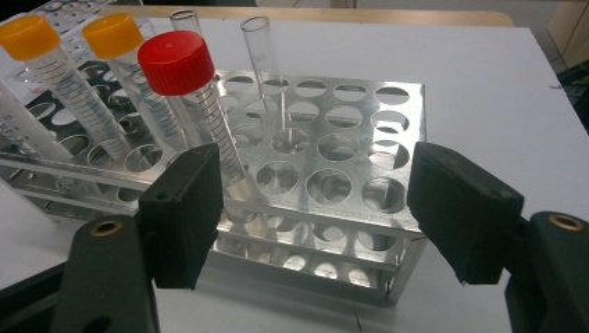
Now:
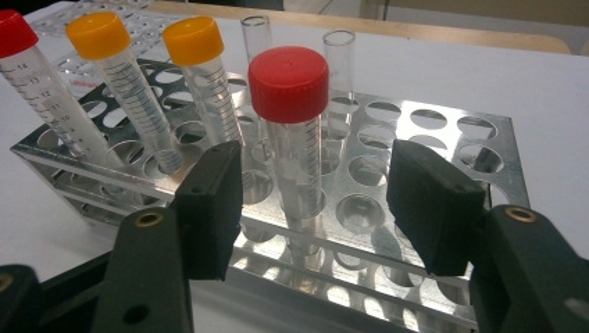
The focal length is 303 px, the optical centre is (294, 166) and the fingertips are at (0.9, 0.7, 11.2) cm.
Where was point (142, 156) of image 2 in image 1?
[87, 146]
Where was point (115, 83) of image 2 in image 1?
[52, 81]
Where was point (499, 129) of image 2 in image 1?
[412, 95]
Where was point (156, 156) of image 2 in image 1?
[102, 145]
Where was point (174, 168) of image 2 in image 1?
[121, 154]
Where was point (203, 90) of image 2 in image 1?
[130, 81]
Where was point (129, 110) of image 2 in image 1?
[70, 106]
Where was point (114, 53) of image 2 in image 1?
[43, 53]
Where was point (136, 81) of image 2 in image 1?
[72, 78]
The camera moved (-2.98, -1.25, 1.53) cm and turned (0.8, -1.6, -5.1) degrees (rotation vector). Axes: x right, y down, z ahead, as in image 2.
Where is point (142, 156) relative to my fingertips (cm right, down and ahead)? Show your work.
Same point in image 1: (87, 146)
Lens distortion: small
Without the rotation = (87, 146) rotated by (-0.8, 1.6, 5.1) degrees = (102, 133)
Shift in x = 102 - 142 = -40 px
Pixels from centre = 102 - 294 = -192 px
Depth = (focal length · move right - pixels from centre · move ahead) / shift = (303 · (-2.98) - (-192) · 1.53) / (-40) = (-902.94 - (-293.76)) / (-40) = -609.18 / (-40) = 15.2 cm
Right of the camera = (x - centre x) · depth / focal length = (142 - 294) · 15.2 / 303 = -7.6 cm
Down from the camera = (y - centre y) · depth / focal length = (156 - 166) · 15.2 / 303 = -0.5 cm
Offset = (right, down, depth) - fingertips = (-7.6, -0.5, 15.2) - (0.9, 0.7, 11.2) = (-8.5, -1.2, 4.0) cm
Between the fingers? no
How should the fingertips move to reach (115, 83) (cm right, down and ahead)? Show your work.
Same point in image 1: (52, 81)
Lens distortion: small
Without the rotation = (52, 81) rotated by (-0.8, 1.6, 5.1) degrees = (75, 67)
Shift in x = 75 - 115 = -40 px
Pixels from centre = 75 - 294 = -219 px
Depth = (focal length · move right - pixels from centre · move ahead) / shift = (303 · (-2.98) - (-219) · 1.53) / (-40) = (-902.94 - (-335.07)) / (-40) = -567.87 / (-40) = 14.2 cm
Right of the camera = (x - centre x) · depth / focal length = (115 - 294) · 14.2 / 303 = -8.4 cm
Down from the camera = (y - centre y) · depth / focal length = (83 - 166) · 14.2 / 303 = -3.9 cm
Offset = (right, down, depth) - fingertips = (-8.4, -3.9, 14.2) - (0.9, 0.7, 11.2) = (-9.3, -4.6, 3.0) cm
Between the fingers? no
